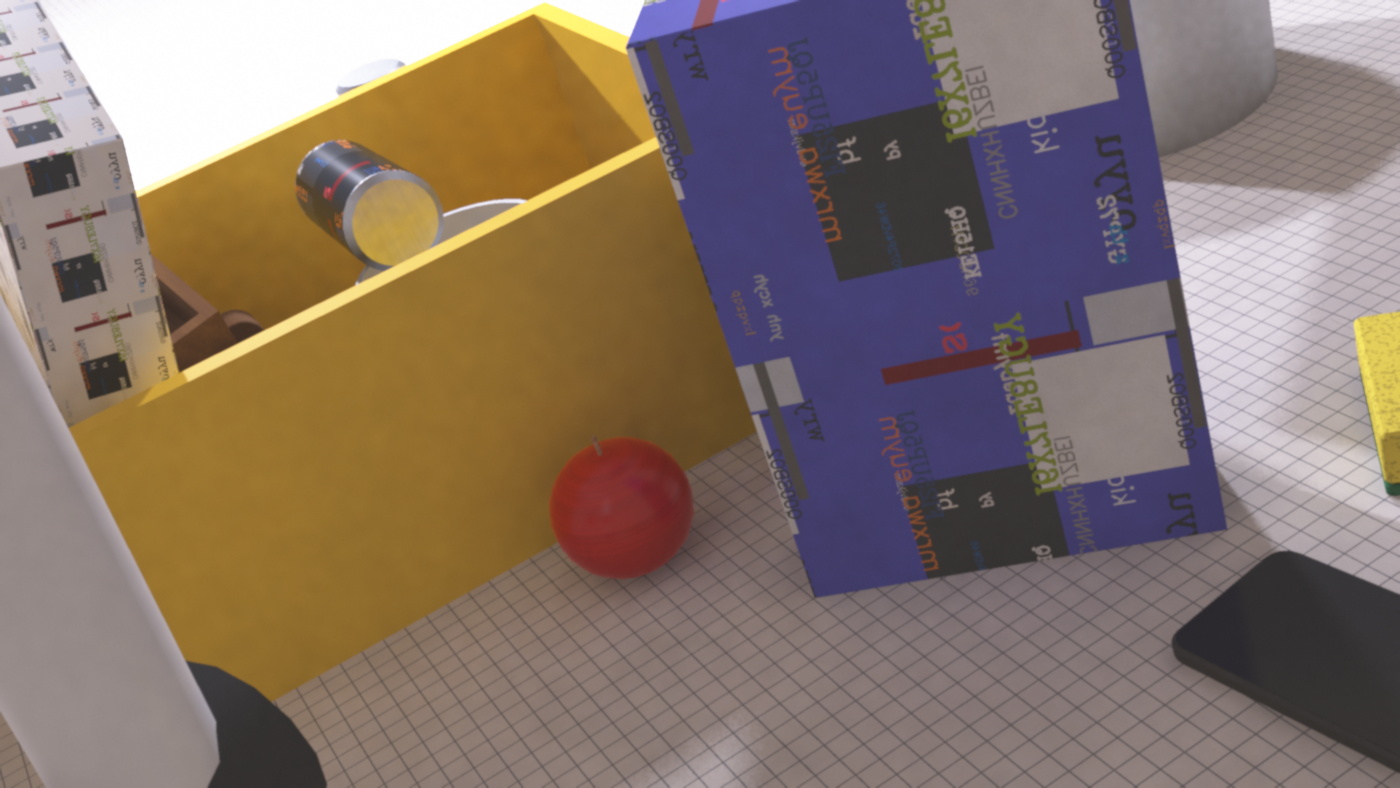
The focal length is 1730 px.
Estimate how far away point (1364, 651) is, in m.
0.646
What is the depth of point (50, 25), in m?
0.825
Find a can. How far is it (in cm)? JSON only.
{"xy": [369, 203], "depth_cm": 88.2}
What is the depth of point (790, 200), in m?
0.678
